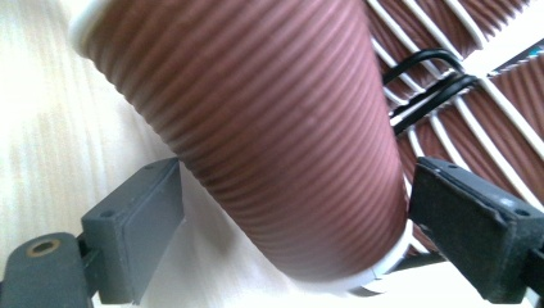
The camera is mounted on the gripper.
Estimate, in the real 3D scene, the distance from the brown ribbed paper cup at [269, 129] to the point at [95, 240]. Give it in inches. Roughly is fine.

2 in

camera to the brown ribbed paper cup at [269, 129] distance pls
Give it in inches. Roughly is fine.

3 in

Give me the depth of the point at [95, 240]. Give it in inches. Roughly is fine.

2 in

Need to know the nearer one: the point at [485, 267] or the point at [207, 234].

the point at [485, 267]

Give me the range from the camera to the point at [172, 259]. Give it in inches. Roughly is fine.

5 in

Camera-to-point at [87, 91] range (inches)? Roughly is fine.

6 in

